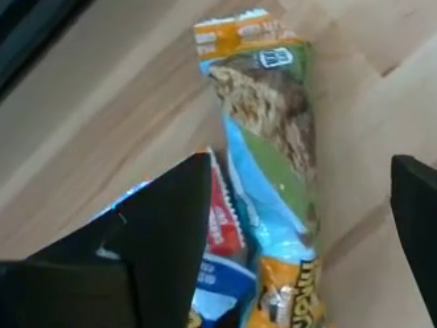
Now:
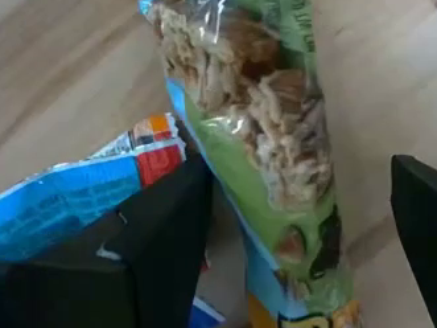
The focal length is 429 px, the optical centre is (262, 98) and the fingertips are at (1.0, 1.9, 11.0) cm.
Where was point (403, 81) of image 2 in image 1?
[364, 126]
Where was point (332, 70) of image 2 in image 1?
[318, 121]
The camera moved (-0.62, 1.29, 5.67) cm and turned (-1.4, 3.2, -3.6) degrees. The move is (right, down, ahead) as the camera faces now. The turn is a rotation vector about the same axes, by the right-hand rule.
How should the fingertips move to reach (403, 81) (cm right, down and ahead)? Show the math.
In image 1: (364, 126)
Lens distortion: small
With the camera's turn undone = (364, 126) rotated by (1.4, -3.2, 3.6) degrees = (337, 121)
Parallax in x = 337 - 403 = -66 px
Pixels from centre = 337 - 262 = 75 px
Depth = (focal length · move right - pixels from centre · move ahead) / parallax = (429 · (-0.62) - 75 · 5.67) / (-66) = (-265.98 - 425.25) / (-66) = -691.23 / (-66) = 10.5 cm
Right of the camera = (x - centre x) · depth / focal length = (403 - 262) · 10.5 / 429 = 3.5 cm
Down from the camera = (y - centre y) · depth / focal length = (81 - 98) · 10.5 / 429 = -0.4 cm
From the fingertips = (right, down, depth) - fingertips = (3.5, -0.4, 10.5) - (1.0, 1.9, 11.0) = (2.5, -2.3, -0.5) cm
Between the fingers? no
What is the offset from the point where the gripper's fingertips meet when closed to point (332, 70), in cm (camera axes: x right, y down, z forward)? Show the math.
In image 1: (318, 121)
Lens distortion: small
With the camera's turn undone = (318, 121) rotated by (1.4, -3.2, 3.6) degrees = (293, 113)
Parallax in y = 113 - 70 = 43 px
Pixels from centre = 113 - 98 = 15 px
Depth = (focal length · move down - pixels from centre · move ahead) / parallax = (429 · 1.29 - 15 · 5.67) / 43 = (553.41 - 85.05) / 43 = 468.36 / 43 = 10.9 cm
Right of the camera = (x - centre x) · depth / focal length = (332 - 262) · 10.9 / 429 = 1.8 cm
Down from the camera = (y - centre y) · depth / focal length = (70 - 98) · 10.9 / 429 = -0.7 cm
From the fingertips = (right, down, depth) - fingertips = (1.8, -0.7, 10.9) - (1.0, 1.9, 11.0) = (0.8, -2.6, -0.1) cm
Between the fingers? no
